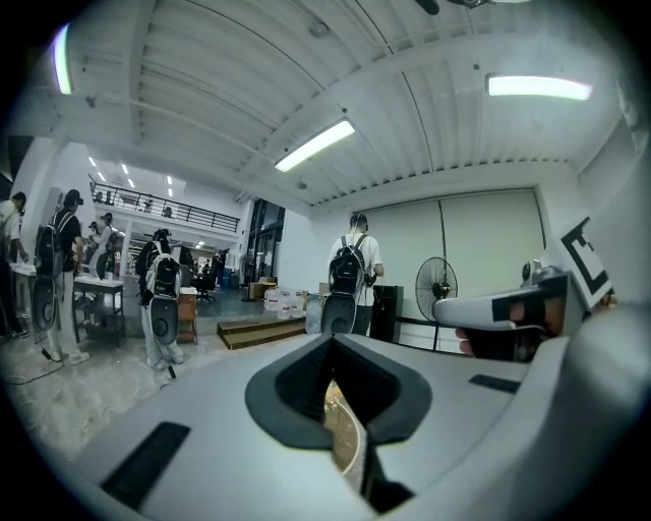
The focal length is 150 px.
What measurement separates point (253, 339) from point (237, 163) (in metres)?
2.861

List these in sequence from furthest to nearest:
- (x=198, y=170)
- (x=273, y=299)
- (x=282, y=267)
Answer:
1. (x=282, y=267)
2. (x=273, y=299)
3. (x=198, y=170)

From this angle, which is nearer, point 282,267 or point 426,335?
point 426,335

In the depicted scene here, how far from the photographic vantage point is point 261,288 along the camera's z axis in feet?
14.192

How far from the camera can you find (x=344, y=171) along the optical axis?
2393 mm

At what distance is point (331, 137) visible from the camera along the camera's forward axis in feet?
4.425

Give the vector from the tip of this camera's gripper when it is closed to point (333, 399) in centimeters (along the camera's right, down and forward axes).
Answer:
(1.0, 43.6, 31.7)

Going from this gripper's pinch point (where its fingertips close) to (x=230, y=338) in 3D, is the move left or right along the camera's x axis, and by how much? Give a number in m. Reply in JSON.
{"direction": "left", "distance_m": 1.434}

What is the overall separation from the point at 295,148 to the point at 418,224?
2.273m

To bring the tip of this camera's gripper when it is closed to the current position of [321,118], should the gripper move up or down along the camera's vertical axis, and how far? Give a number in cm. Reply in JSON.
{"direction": "up", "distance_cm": 166.7}

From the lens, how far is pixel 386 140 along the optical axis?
164.5 cm

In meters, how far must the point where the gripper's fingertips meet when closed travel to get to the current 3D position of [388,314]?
2.227

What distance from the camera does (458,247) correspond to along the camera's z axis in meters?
2.001

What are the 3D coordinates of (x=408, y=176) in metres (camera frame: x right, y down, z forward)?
(1.411, -1.460, 2.322)

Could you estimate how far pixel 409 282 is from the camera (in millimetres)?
2425

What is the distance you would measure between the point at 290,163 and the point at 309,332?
2.767 m

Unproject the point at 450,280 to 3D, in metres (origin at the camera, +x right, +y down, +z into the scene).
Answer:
(1.441, 0.245, 1.525)

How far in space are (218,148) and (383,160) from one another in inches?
99.76

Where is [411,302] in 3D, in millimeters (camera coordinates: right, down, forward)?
(1404, 726, 2347)

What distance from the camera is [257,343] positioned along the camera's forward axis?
2.052 meters

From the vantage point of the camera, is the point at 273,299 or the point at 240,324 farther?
the point at 273,299

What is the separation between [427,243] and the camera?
91.13 inches

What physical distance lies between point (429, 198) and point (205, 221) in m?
6.426

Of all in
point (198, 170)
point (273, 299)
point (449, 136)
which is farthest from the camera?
point (273, 299)

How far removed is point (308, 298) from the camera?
280.7cm

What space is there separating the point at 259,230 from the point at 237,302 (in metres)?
2.770
